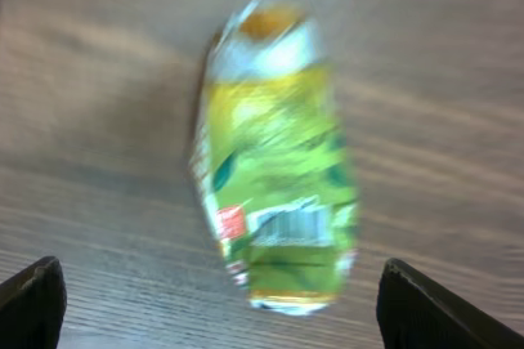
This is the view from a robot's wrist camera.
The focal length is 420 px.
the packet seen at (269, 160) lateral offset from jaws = right 2.1 centimeters
